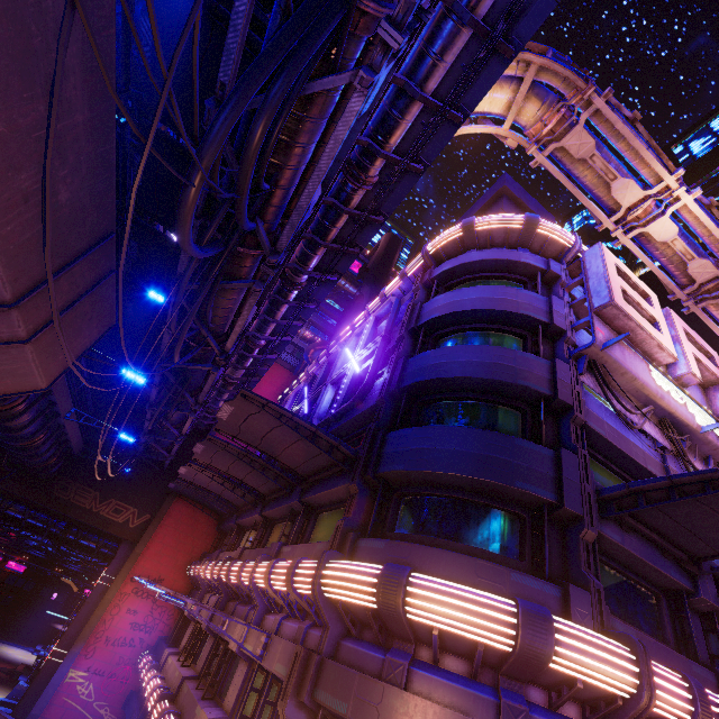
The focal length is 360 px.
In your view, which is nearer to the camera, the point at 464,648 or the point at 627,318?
the point at 464,648

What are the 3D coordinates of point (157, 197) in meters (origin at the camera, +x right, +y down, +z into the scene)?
(-8.01, -6.45, 14.27)

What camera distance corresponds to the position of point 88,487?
24.1 m

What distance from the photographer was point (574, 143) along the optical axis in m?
12.9

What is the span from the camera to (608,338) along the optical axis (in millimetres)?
11062

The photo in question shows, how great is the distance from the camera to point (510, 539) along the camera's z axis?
8.14 meters

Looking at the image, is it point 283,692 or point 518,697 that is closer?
point 518,697

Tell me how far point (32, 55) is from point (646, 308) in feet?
52.5

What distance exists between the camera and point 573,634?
19.6ft

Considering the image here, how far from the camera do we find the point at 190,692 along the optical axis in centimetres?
1254

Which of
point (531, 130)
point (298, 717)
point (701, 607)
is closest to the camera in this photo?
point (298, 717)

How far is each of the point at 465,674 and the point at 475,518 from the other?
289 cm

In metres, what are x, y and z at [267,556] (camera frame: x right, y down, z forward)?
(-3.16, 6.81, 12.42)

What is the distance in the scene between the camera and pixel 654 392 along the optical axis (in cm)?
1127

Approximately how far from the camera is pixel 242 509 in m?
20.8

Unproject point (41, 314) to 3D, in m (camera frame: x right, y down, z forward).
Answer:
(-6.79, -0.97, 7.66)

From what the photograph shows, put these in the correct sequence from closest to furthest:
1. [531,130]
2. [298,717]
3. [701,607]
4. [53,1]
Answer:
[53,1] → [298,717] → [701,607] → [531,130]

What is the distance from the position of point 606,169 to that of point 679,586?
13.6 metres

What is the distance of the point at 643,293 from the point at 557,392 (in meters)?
6.80

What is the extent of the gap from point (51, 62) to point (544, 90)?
47.4 feet

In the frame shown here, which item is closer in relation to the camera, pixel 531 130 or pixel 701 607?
pixel 701 607

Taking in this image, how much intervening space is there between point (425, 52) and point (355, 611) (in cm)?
1179

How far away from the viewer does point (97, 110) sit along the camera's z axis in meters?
5.79
